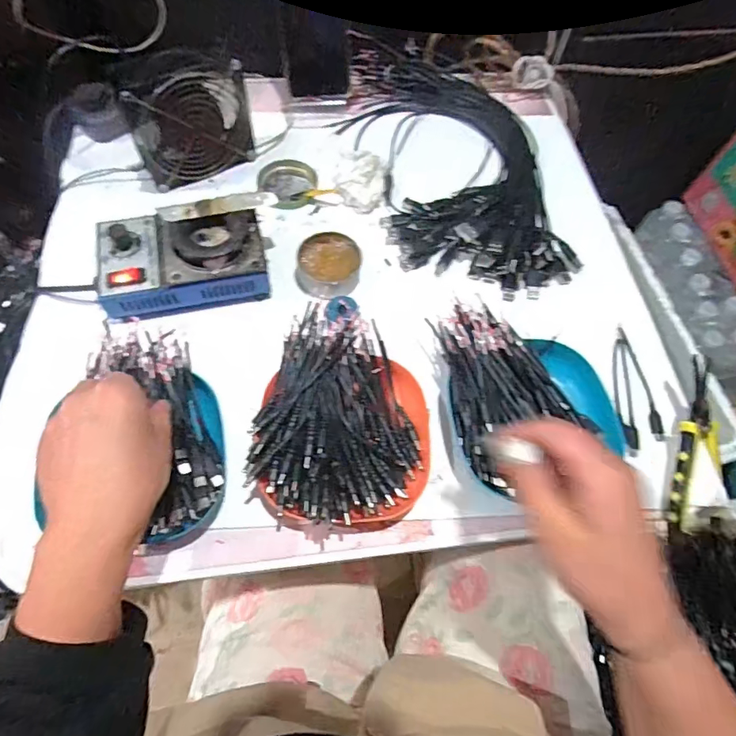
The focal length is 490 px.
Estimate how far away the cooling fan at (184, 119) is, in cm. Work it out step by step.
Edges: (166, 49), (204, 180)
Physical size ≈ 13.8 cm
Apparent size = √((204 - 166)² + (180 - 49)²) = 136 px
Depth = focal length × physical size / apparent size = 490 × 13.8 / 136 = 49.7 cm
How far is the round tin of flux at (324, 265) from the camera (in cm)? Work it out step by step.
Edges: (296, 263), (361, 263)
Physical size ≈ 6.5 cm
Apparent size = 361 - 296 = 65 px
Depth = focal length × physical size / apparent size = 490 × 6.5 / 65 = 49.0 cm
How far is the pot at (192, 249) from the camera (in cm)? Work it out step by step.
Edges: (96, 272), (264, 245)
Physical size ≈ 15.8 cm
Apparent size = √((264 - 96)² + (272 - 245)²) = 170 px
Depth = focal length × physical size / apparent size = 490 × 15.8 / 170 = 45.5 cm
